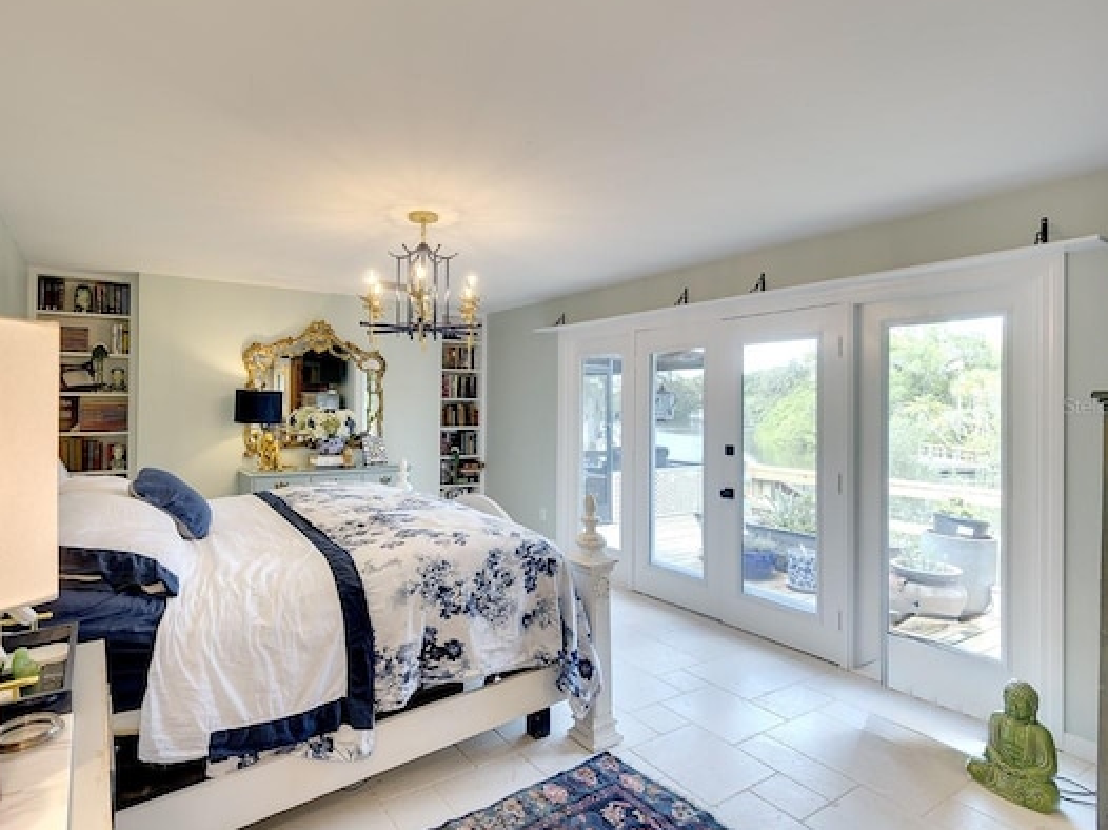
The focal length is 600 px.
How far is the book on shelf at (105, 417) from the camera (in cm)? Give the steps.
Edge pixels: (78, 414), (128, 416)
True span: about 38.1 cm
Span in pixels = sqrt((128 - 78)^2 + (416 - 414)^2) = 50 px
Depth = focal length * true span / span in pixels = 600 * 38.1 / 50 = 457.2 cm
